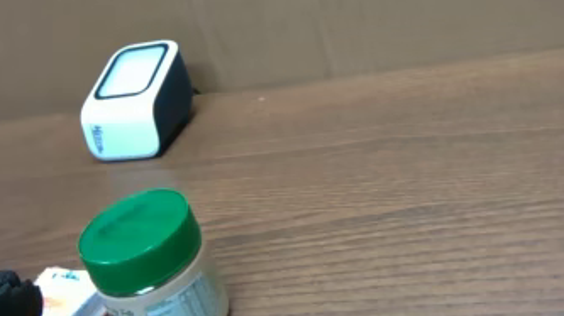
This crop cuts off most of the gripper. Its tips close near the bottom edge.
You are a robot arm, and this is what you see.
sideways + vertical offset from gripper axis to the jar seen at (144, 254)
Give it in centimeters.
9.3 centimeters to the left, then 12.4 centimeters down
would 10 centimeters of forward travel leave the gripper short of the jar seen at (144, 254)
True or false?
true
